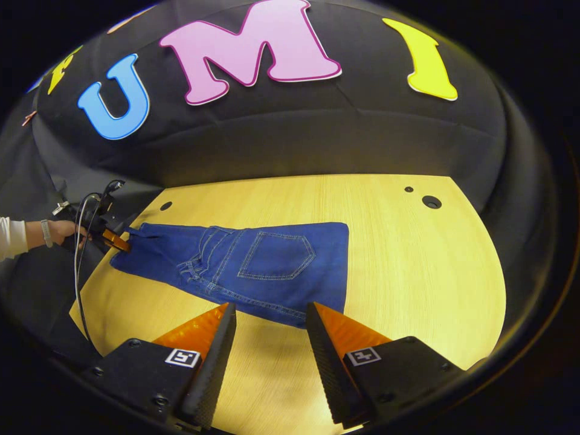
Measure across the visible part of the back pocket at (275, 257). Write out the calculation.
Physical size ~ 12.6 cm
Opposite edges: (247, 254), (312, 261)
Apparent size = sqrt((312 - 247)**2 + (261 - 254)**2) = 65 px
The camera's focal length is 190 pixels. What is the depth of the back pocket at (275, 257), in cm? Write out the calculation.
Distance = focal length * physical size / apparent size = 190 * 12.6 / 65 = 36.8 cm
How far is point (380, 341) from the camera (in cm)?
7.6
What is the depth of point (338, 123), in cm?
38.7
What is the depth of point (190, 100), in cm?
38.7
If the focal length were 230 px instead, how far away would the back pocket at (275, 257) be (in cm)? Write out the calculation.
Distance = focal length * physical size / apparent size = 230 * 12.6 / 65 = 44.6 cm
